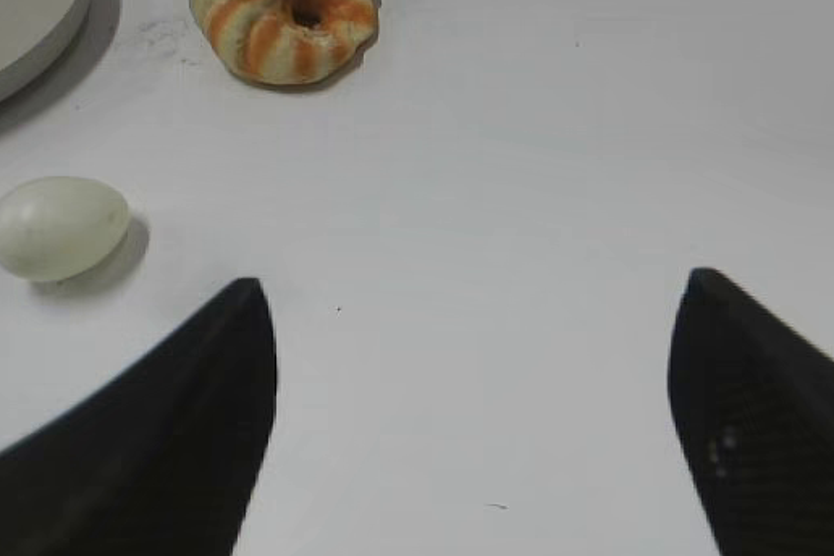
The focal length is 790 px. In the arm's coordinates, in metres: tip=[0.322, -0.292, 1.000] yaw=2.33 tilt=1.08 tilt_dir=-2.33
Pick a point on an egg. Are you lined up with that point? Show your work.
Egg: at (58, 228)
Spot straight below the gripper: below the picture
Gap right in the picture ≈ -0.187 m
Gap up in the picture ≈ 0.134 m
Picture right, in the arm's axes = (cos(yaw), sin(yaw)) = (cos(2.33), sin(2.33)) = (-0.688, 0.725)
Picture up, in the arm's axes = (-sin(yaw), cos(yaw)) = (-0.725, -0.688)
Move = gap right × picture right + gap up × picture up = -0.187 × (-0.688, 0.725) + 0.134 × (-0.725, -0.688) = (0.032, -0.228) m
New position = tip + move = (0.322, -0.292) + (0.032, -0.228) = (0.354, -0.520) m
Distance to move = √(0.032² + (-0.228)²) = 0.230 m
Lined up (within 0.02 m)? 0.230 ≥ 0.02, so no
